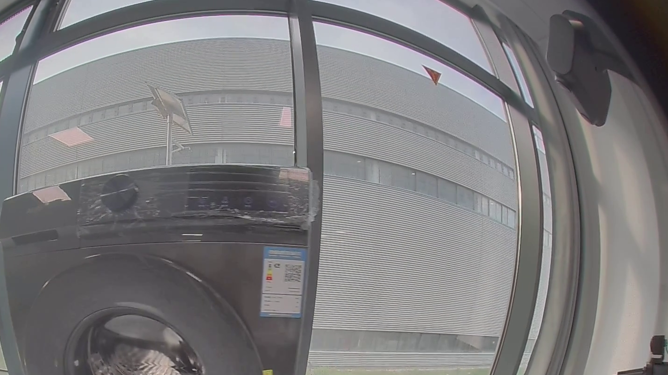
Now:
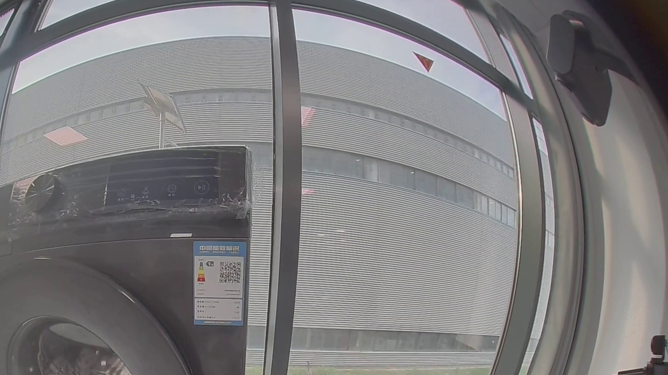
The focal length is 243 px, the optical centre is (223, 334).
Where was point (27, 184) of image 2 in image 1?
[99, 183]
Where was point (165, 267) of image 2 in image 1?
[239, 267]
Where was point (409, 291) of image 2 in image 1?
[416, 292]
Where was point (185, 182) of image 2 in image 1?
[259, 196]
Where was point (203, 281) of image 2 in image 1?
[271, 280]
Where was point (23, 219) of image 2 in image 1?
[95, 216]
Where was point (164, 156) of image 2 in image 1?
[239, 171]
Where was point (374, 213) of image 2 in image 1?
[386, 220]
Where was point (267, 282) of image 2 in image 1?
hidden
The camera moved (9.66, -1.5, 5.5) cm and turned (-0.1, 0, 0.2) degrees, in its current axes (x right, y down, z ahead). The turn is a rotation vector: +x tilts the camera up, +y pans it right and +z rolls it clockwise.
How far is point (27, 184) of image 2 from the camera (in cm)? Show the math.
Match in image 1: (99, 183)
Lens distortion: too large to triangulate
Depth ~ 26.9 cm
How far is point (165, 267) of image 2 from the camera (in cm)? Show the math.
Match in image 1: (239, 267)
Lens distortion: small
With the camera's turn undone = (239, 267) rotated by (0.1, 0, -0.2) degrees = (239, 266)
Disparity in x = 239 - 165 = 74 px
Pixels from centre = 239 - 223 = 16 px
Depth = (focal length * move right - pixels from centre * move ahead) / disparity = (243 * 9.66 - 16 * 5.5) / 74 = (2347.38 - 88) / 74 = 2259.38 / 74 = 30.5 cm
